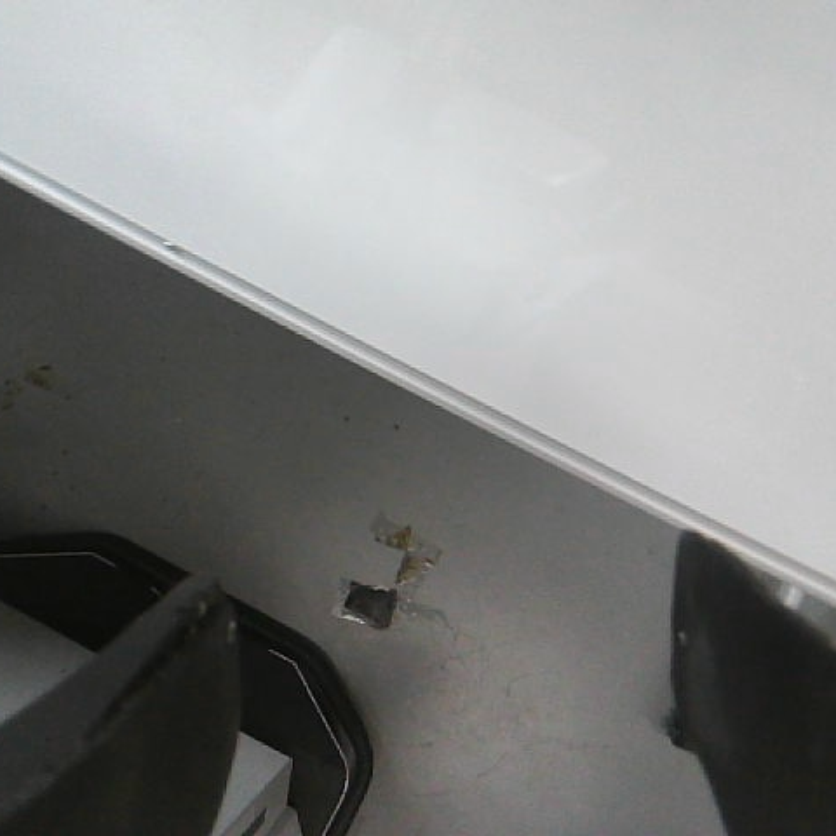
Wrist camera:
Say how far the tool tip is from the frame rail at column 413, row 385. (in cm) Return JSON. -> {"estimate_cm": 36}
